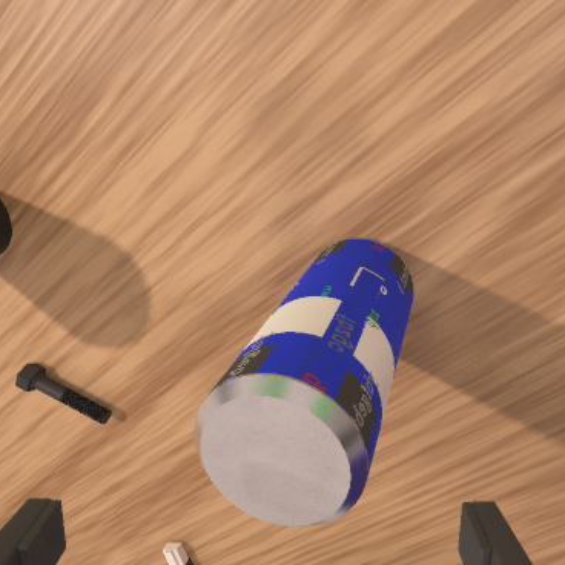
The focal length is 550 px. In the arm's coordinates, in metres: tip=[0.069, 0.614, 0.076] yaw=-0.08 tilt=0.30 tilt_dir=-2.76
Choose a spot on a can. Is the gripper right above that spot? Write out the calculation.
Can: at (310, 390)
Spot straight below the gripper: (297, 450)
Error right in the image: about 0.003 m
Error up in the image: about 0.017 m
Image right, in the arm's axes = (cos(yaw), sin(yaw)) = (cos(-0.08), sin(-0.08)) = (0.997, -0.080)
Image up, in the arm's axes = (-sin(yaw), cos(yaw)) = (0.080, 0.997)
Move = error right * image right + error up * image up = 0.003 * (0.997, -0.080) + 0.017 * (0.080, 0.997) = (0.004, 0.017) m
Target = tip + move = (0.069, 0.614) + (0.004, 0.017) = (0.073, 0.631) m
Distance to move = sqrt(0.004^2 + 0.017^2) = 0.017 m
Lined up (within 0.02 m)? 0.017 < 0.02, so yes
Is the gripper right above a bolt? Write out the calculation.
Bolt: at (59, 390)
Spot straight below the gripper: (297, 450)
Error right in the image: about -0.194 m
Error up in the image: about -0.098 m (as if seen from straight overhead; perspective puts the point's pixel above the landing spot)
Image right, in the arm's axes = (cos(yaw), sin(yaw)) = (cos(-0.08), sin(-0.08)) = (0.997, -0.080)
Image up, in the arm's axes = (-sin(yaw), cos(yaw)) = (0.080, 0.997)
Move = error right * image right + error up * image up = -0.194 * (0.997, -0.080) + (-0.098) * (0.080, 0.997) = (-0.201, -0.082) m
Target = tip + move = (0.069, 0.614) + (-0.201, -0.082) = (-0.132, 0.532) m
Distance to move = sqrt((-0.201)^2 + (-0.082)^2) = 0.217 m
Lined up (within 0.02 m)? 0.217 >= 0.02, so no
